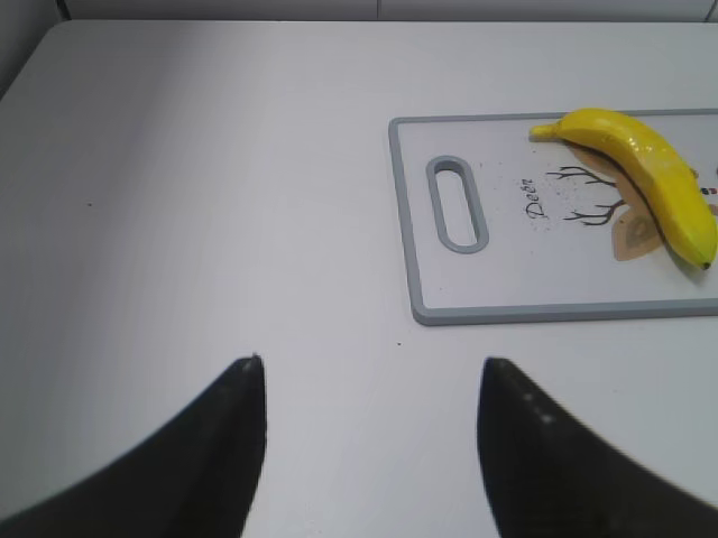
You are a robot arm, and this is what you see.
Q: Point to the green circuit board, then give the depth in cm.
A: Not found
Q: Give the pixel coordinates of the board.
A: (405,224)
